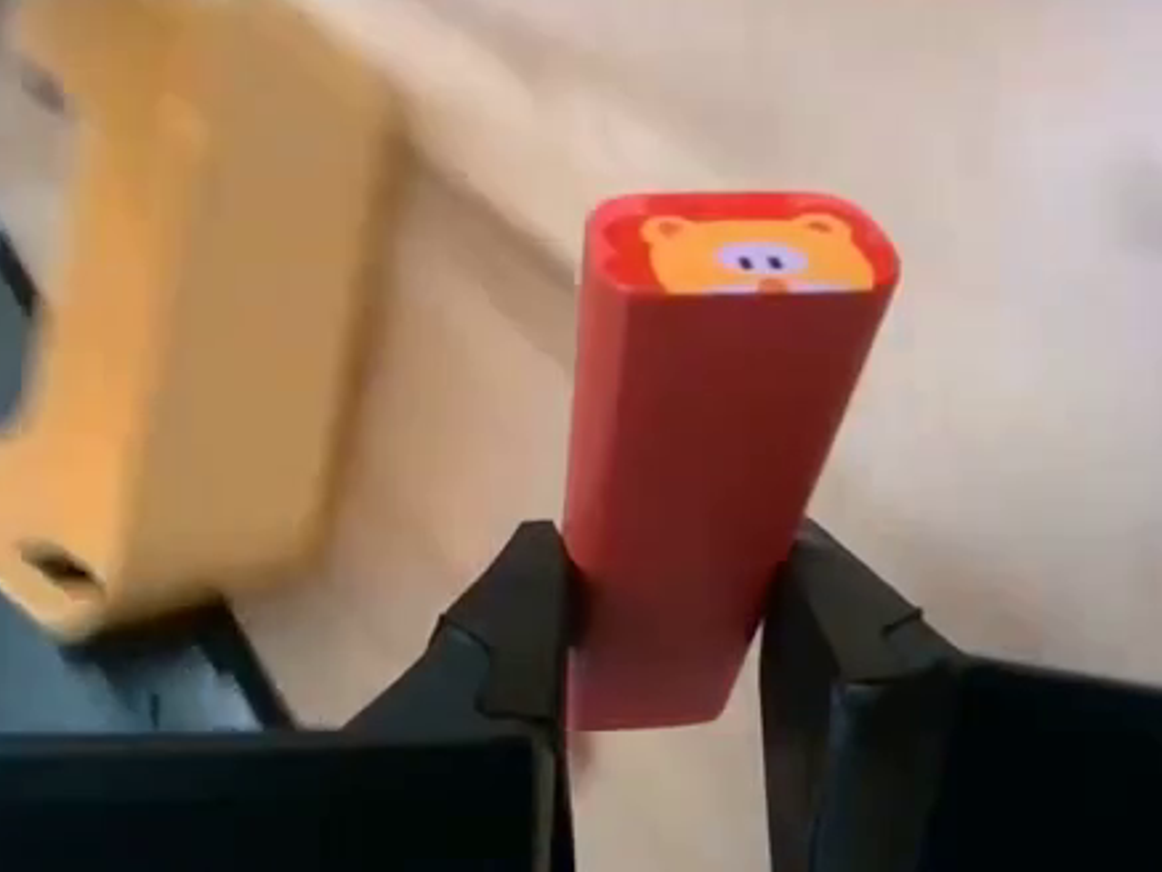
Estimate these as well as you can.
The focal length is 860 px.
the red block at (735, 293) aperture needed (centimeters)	2.4
